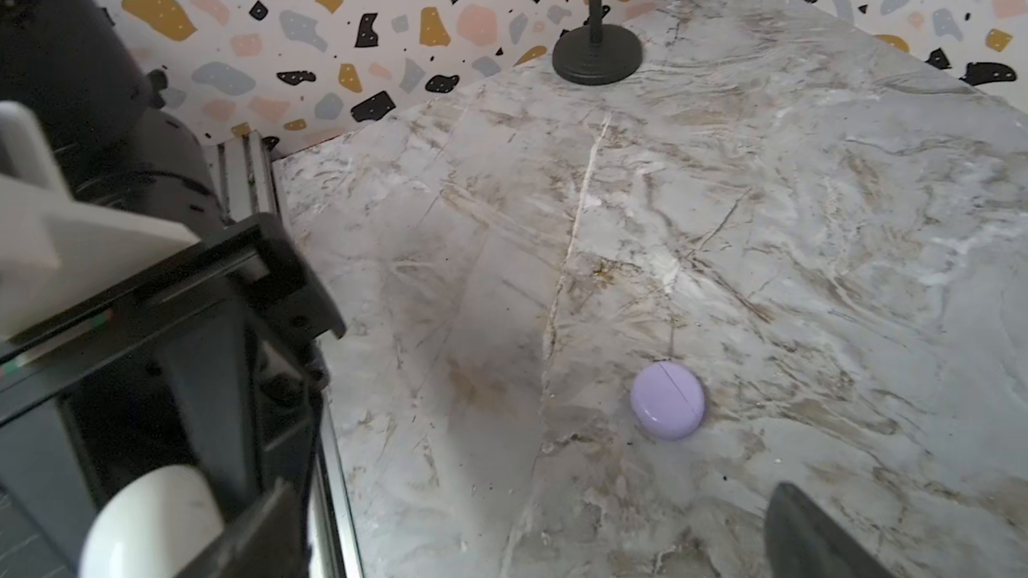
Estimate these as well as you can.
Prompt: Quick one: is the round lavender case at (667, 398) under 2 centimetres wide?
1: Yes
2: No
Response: 2

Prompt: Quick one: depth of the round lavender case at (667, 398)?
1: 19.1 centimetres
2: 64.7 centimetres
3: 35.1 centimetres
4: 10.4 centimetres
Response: 3

